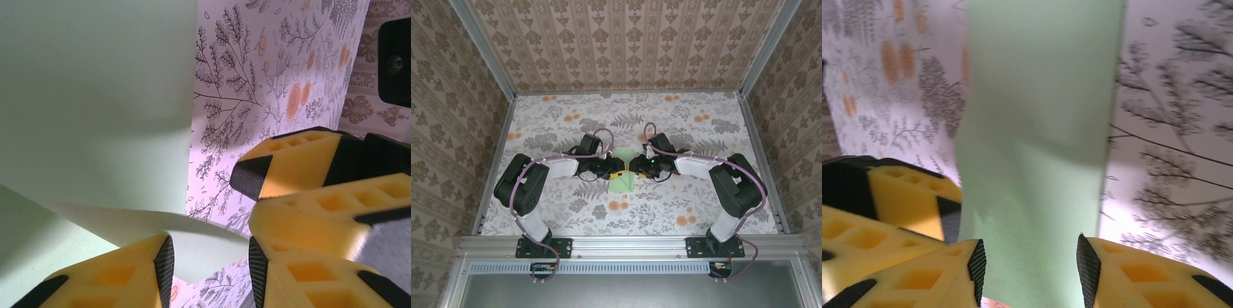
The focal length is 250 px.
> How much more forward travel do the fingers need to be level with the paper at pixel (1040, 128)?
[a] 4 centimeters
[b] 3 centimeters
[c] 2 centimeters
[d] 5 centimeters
[d]
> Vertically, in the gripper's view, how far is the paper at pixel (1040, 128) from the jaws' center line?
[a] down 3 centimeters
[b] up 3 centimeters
[b]
